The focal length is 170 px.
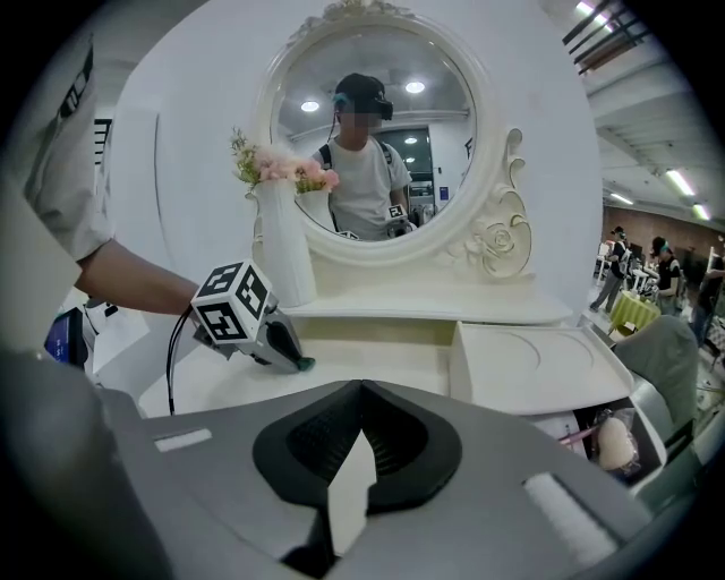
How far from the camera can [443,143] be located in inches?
135.33

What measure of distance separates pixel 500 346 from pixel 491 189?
27.7 cm

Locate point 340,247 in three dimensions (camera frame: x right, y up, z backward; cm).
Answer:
(-4.9, 9.7, -35.3)

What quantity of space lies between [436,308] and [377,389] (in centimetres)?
21.2

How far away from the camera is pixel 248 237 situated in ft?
1.391

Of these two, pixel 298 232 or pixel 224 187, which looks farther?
pixel 224 187

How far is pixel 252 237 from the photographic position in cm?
41.9

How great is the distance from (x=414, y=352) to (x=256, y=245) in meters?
0.464

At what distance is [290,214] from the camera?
0.943 ft

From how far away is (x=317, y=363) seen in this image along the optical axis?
0.306 meters

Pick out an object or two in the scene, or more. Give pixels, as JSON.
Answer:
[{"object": "round mirror", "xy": [368, 137]}, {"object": "pale puff", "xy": [616, 445]}]

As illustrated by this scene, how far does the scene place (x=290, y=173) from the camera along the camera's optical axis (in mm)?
255

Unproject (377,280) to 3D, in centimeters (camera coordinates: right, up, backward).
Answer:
(3.1, 2.9, -37.5)

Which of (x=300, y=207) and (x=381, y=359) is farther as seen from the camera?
(x=300, y=207)

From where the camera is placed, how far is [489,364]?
0.163 metres

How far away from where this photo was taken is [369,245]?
0.347 metres

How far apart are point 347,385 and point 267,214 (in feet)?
1.019

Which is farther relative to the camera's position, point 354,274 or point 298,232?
point 354,274
